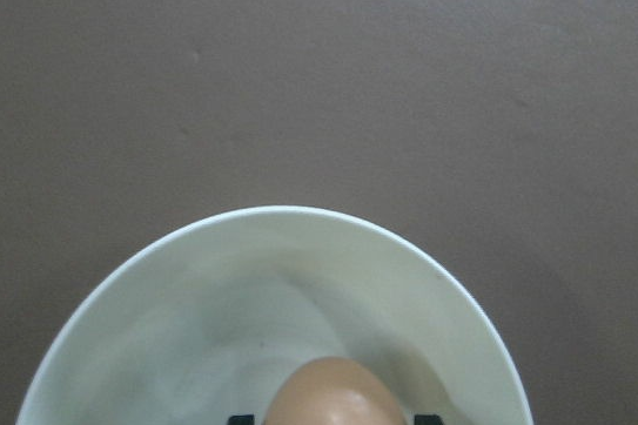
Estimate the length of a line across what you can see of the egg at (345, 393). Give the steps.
Physical size ≈ 3.3 cm
Opposite edges: (277, 393), (390, 393)
Apparent size = 390 - 277 = 113 px
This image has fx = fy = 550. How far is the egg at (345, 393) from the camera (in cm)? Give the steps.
Distance = focal length * physical size / apparent size = 550 * 3.3 / 113 = 16.1 cm
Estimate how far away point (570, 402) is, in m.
0.18
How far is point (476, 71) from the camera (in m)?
0.21
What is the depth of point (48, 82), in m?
0.19
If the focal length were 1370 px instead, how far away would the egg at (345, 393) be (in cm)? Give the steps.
Distance = focal length * physical size / apparent size = 1370 * 3.3 / 113 = 40.0 cm
